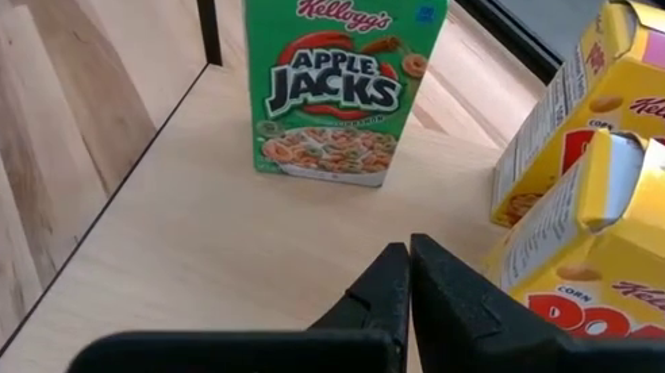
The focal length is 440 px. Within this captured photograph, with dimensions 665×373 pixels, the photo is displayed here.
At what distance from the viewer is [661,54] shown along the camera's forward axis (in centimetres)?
14.4

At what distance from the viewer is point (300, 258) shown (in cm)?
22.2

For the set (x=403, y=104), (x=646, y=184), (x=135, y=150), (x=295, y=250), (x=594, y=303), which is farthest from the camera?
(x=135, y=150)

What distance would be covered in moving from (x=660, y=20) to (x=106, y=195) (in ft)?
0.982

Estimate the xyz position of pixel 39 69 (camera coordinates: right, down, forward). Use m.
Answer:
(-0.209, -0.084, 0.329)

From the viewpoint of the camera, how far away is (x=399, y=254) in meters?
0.092

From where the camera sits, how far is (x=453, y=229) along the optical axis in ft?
0.789

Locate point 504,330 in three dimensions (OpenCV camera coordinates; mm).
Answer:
(24, 20, 59)

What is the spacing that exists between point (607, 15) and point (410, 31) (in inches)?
3.16

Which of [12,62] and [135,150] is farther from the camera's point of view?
[12,62]

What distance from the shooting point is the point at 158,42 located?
1.179 ft

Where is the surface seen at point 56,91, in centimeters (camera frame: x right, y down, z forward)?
(-19.3, -6.7, 32.0)

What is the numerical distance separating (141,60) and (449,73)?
0.831ft

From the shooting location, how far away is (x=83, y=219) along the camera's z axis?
10.64 inches

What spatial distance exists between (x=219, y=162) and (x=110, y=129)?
4.33 inches

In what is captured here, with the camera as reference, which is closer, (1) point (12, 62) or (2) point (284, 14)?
(2) point (284, 14)

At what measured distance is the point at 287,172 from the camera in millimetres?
245

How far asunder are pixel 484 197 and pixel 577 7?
7.756 feet

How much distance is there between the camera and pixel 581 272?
0.116m

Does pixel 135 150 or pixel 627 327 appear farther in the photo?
pixel 135 150

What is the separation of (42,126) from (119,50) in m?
0.084

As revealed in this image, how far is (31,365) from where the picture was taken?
7.29 inches

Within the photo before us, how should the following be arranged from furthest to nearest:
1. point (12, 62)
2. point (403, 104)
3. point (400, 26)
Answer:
point (12, 62)
point (403, 104)
point (400, 26)
